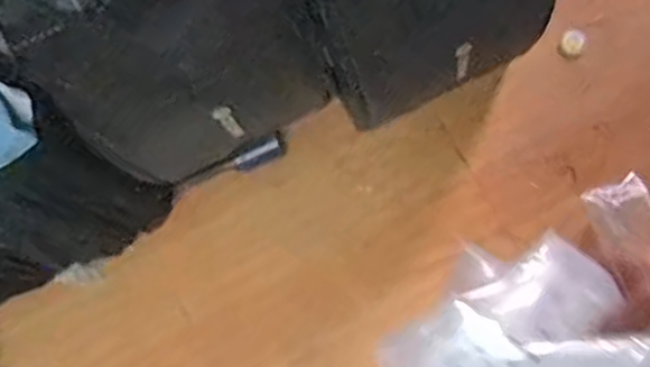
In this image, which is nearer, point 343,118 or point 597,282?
point 597,282

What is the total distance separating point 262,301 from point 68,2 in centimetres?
72.7

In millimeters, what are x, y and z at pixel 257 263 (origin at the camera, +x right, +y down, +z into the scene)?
(-122, 146, 1399)

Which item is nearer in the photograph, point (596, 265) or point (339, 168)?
point (596, 265)

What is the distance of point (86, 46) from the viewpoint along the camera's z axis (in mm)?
1025

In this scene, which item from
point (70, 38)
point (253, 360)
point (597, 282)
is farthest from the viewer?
point (253, 360)

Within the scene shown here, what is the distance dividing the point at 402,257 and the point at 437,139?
240 mm

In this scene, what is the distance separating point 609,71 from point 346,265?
0.632 m

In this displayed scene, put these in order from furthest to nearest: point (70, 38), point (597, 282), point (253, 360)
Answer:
point (253, 360)
point (70, 38)
point (597, 282)

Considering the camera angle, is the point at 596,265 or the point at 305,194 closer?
the point at 596,265

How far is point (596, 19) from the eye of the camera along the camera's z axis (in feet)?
4.545

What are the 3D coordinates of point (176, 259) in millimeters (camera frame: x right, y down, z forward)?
(-267, 139, 1410)

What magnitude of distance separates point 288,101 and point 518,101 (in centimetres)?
48.0

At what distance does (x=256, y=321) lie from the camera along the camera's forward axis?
1.374 m

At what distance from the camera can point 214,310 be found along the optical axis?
138.3 centimetres

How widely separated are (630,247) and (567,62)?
387mm

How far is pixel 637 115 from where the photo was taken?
55.23 inches

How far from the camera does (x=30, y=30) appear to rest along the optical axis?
37.88 inches

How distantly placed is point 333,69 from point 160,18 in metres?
0.282

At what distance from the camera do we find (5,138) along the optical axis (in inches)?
36.20

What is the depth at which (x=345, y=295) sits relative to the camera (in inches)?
54.69

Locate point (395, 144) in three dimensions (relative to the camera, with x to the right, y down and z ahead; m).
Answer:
(0.136, -0.076, 1.441)

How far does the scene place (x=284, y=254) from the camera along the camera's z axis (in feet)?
4.595
